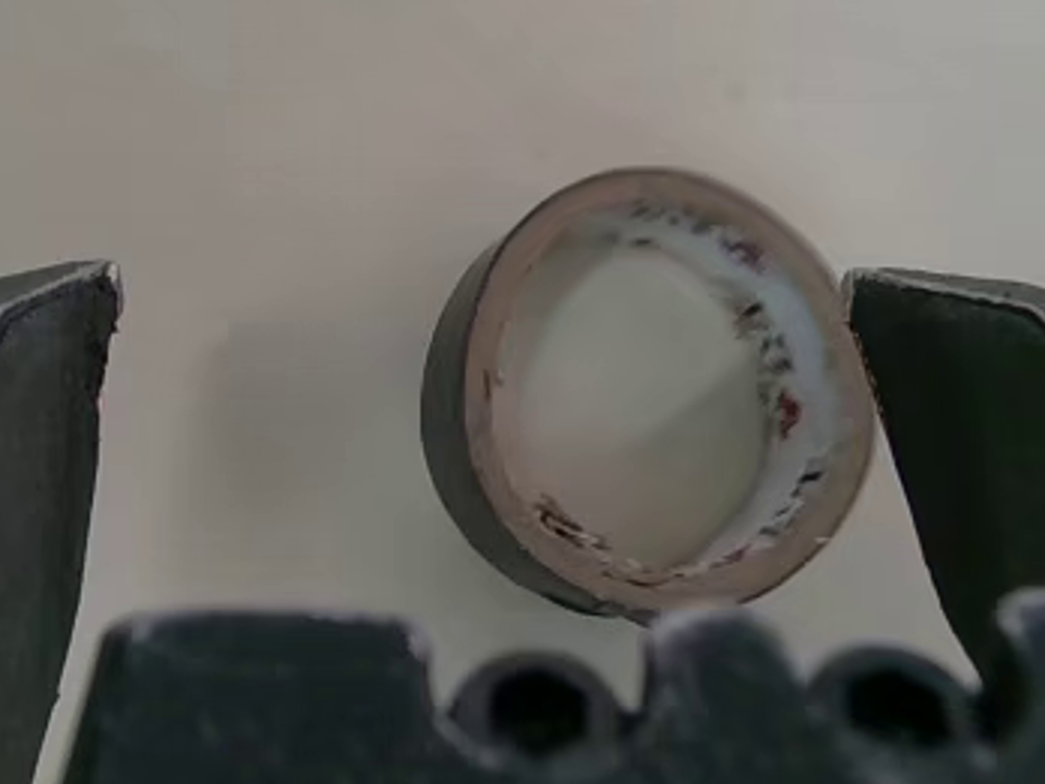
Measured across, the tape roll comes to 2.1 inches.
